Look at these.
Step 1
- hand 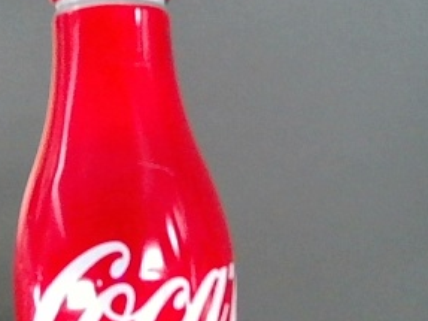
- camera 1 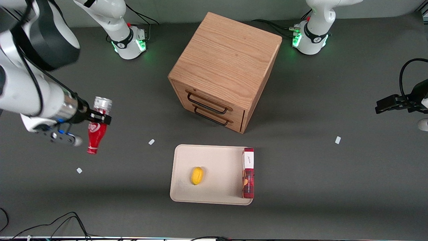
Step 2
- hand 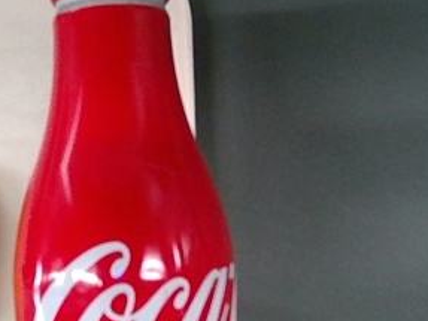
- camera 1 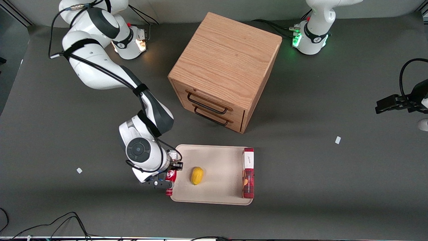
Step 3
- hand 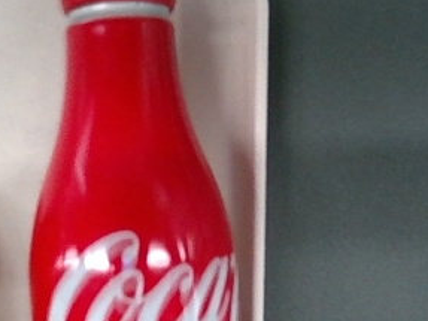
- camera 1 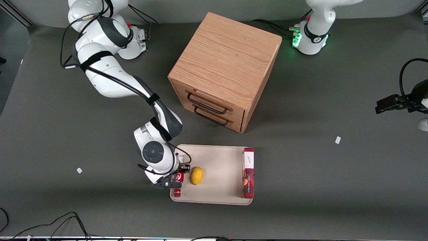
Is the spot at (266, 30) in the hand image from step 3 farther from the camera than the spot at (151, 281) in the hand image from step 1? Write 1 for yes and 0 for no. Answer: 1
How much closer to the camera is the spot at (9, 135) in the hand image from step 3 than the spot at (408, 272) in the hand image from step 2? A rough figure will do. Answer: 7 cm
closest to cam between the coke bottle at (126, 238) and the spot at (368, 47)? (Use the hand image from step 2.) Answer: the coke bottle at (126, 238)
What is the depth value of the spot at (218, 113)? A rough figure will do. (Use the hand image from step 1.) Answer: 50 cm
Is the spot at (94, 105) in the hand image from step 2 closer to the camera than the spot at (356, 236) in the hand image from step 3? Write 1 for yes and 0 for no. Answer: 1
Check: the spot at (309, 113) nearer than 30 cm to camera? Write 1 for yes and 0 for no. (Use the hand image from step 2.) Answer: 1
